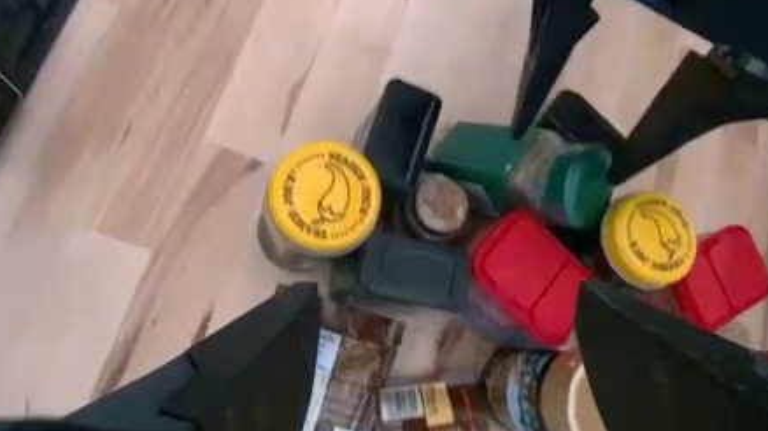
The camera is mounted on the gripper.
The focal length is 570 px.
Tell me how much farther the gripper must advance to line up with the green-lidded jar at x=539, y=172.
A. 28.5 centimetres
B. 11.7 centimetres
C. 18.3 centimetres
C. 18.3 centimetres

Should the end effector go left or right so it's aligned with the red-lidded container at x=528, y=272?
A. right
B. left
A. right

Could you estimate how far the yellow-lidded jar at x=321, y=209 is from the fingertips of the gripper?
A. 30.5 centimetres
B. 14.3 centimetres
B. 14.3 centimetres

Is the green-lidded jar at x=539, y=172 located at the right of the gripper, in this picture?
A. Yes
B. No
A. Yes

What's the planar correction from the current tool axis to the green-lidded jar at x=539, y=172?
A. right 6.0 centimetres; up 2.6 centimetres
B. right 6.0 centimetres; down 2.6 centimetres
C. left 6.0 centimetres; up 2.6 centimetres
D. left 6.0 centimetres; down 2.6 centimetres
B. right 6.0 centimetres; down 2.6 centimetres

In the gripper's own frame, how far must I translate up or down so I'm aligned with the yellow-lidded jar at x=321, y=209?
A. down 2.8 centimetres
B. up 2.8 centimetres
A. down 2.8 centimetres

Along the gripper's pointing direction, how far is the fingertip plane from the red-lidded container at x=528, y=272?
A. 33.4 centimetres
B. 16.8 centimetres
B. 16.8 centimetres

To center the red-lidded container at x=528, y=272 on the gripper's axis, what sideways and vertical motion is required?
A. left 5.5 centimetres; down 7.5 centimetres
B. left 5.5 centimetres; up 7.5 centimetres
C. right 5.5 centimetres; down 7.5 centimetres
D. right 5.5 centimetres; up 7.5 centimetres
C. right 5.5 centimetres; down 7.5 centimetres

